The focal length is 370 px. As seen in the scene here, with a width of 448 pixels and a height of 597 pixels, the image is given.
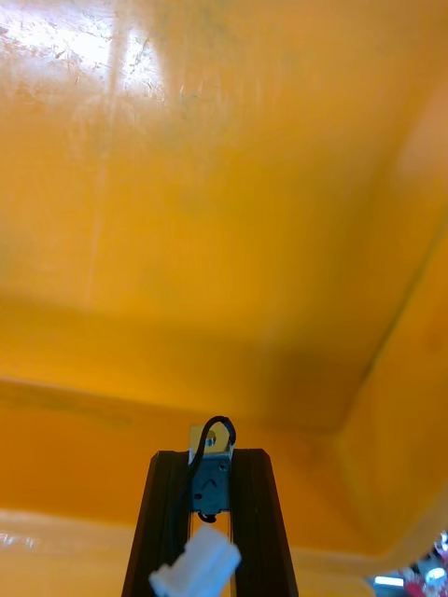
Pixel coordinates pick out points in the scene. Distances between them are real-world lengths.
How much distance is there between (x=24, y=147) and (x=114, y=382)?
0.12 metres

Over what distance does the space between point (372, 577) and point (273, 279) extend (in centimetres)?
14.6

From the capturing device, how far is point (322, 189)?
157 millimetres

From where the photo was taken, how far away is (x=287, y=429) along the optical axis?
0.22 m

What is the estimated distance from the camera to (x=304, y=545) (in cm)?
16.0

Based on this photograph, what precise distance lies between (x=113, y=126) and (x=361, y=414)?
189mm

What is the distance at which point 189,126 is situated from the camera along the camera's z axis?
14.5 centimetres

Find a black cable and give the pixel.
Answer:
[202, 442]

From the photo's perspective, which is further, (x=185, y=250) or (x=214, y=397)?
(x=214, y=397)

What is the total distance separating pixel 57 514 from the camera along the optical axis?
0.486 ft

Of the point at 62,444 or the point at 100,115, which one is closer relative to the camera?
the point at 100,115

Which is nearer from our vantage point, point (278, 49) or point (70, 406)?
point (278, 49)

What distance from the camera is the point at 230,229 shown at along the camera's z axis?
16.3 centimetres

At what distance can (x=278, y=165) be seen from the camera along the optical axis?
0.15 m

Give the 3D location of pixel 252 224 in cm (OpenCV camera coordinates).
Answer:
(1.7, -2.9, 16.2)

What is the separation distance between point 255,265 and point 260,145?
5.3 centimetres

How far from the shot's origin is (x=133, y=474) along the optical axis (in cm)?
17.1

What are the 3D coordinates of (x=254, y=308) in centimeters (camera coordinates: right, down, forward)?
(1.9, 0.9, 18.1)
